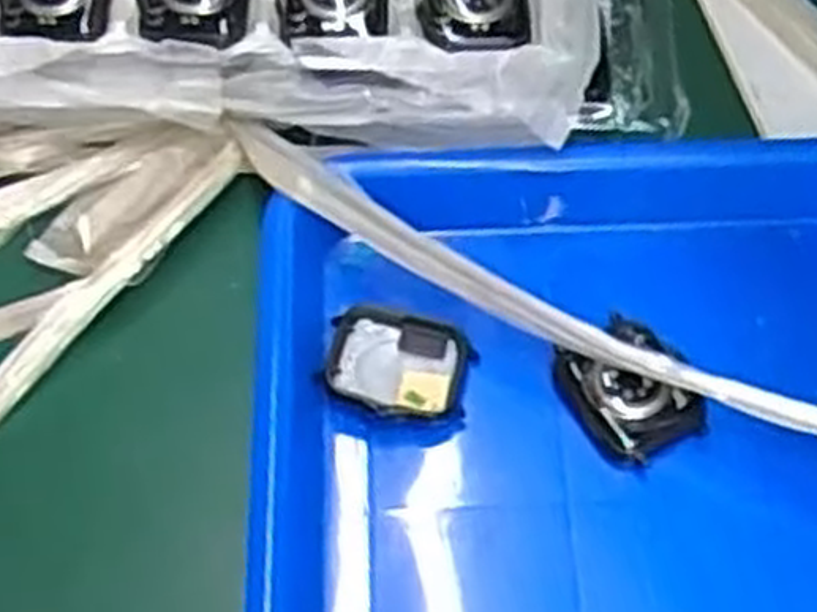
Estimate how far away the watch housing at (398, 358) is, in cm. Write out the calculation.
Edge pixels: (326, 350), (466, 380)
True span ≈ 4.7 cm
Span in the image = √((466 - 326)² + (380 - 350)²) = 143 px
Focal length ≈ 1250 px
Distance = focal length · true span / span in the image = 1250 · 4.7 / 143 = 41.1 cm
